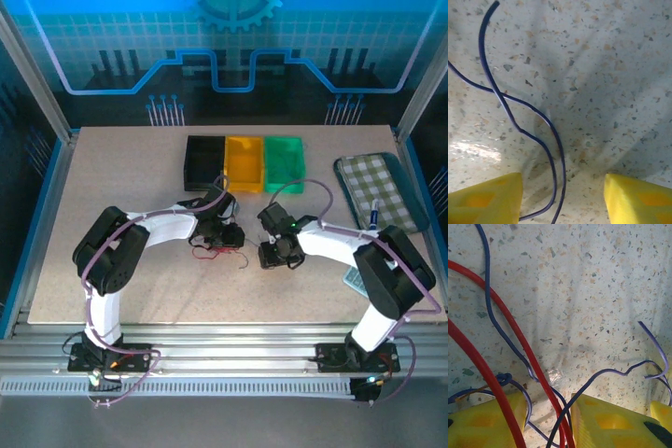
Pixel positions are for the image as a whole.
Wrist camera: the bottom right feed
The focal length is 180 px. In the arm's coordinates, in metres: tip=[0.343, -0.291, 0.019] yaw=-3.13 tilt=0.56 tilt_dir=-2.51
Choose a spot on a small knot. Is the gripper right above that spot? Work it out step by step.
Small knot: at (503, 378)
Where the gripper would land: (546, 401)
Offset right in the picture ≈ -0.021 m
Offset up in the picture ≈ 0.014 m
Picture right, in the arm's axes = (cos(yaw), sin(yaw)) = (cos(-3.13), sin(-3.13)) = (-1.000, -0.012)
Picture up, in the arm's axes = (-sin(yaw), cos(yaw)) = (0.012, -1.000)
Move = offset right * picture right + offset up * picture up = -0.021 * (-1.000, -0.012) + 0.014 * (0.012, -1.000) = (0.021, -0.014) m
Goal = tip + move = (0.343, -0.291) + (0.021, -0.014) = (0.364, -0.305) m
Distance to move = sqrt(0.021^2 + (-0.014)^2) = 0.025 m
Lined up (within 0.02 m)? 0.025 >= 0.02, so no
